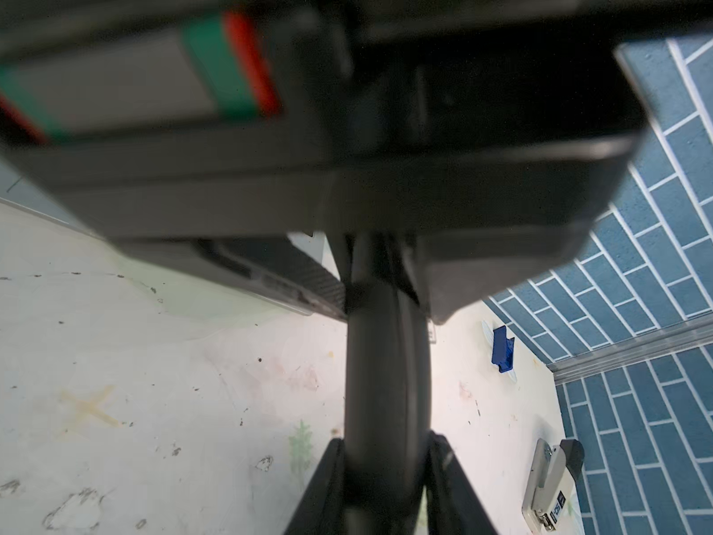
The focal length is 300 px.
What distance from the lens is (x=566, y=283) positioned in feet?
1.75

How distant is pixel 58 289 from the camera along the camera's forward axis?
20.9 centimetres

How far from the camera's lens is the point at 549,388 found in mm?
625

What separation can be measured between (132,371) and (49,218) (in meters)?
0.12

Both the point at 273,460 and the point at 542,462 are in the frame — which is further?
the point at 542,462

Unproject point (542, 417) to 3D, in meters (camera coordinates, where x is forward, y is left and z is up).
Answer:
(0.545, -0.358, -0.269)

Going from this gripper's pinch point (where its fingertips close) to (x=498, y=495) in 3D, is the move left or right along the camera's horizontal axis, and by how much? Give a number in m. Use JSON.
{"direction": "right", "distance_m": 0.179}

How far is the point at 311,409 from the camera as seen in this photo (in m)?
0.27

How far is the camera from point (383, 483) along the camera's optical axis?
66 mm

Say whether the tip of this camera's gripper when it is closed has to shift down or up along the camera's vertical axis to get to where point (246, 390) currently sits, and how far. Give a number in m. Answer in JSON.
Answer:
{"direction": "down", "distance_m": 0.040}

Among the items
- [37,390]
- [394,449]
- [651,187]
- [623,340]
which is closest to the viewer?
[394,449]

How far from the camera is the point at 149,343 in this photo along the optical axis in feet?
0.73

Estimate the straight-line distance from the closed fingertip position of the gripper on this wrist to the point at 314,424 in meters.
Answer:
0.20

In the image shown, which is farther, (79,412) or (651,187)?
(651,187)

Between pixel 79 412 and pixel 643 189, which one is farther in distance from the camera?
pixel 643 189

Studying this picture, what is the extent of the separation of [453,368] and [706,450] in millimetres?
437

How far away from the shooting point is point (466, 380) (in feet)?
1.45

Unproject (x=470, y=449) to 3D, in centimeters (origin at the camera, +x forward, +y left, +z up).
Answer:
(37.9, -15.2, -22.3)

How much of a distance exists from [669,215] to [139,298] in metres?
0.66

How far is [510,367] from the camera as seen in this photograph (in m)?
0.52

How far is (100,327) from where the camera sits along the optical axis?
21.2 centimetres

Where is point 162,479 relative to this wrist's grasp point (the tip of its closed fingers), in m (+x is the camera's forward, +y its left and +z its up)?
(0.102, 0.129, -0.071)

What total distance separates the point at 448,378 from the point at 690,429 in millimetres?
450

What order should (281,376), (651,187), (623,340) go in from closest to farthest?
(281,376) < (651,187) < (623,340)

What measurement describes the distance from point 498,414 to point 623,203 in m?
0.36

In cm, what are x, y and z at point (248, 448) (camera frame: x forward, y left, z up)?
(22.9, 8.0, -12.7)

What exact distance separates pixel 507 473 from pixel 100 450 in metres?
0.46
